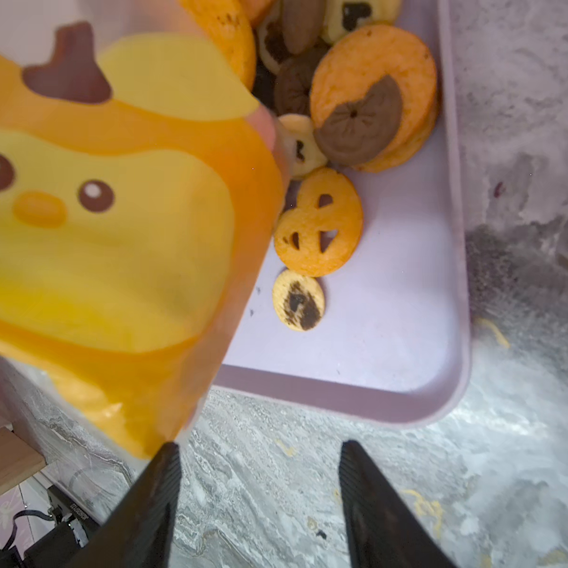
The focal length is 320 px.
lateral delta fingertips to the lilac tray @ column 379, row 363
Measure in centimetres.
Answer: Close to 6 centimetres to the right.
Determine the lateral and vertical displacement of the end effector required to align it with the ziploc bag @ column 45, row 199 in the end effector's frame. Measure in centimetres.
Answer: It's 5 centimetres to the left and 7 centimetres up.
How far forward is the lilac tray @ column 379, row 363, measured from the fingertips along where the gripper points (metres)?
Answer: About 0.06 metres along the axis.
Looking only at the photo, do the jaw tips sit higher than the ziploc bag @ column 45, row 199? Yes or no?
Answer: No.
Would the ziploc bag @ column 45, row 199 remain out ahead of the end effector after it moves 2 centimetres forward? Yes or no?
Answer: no
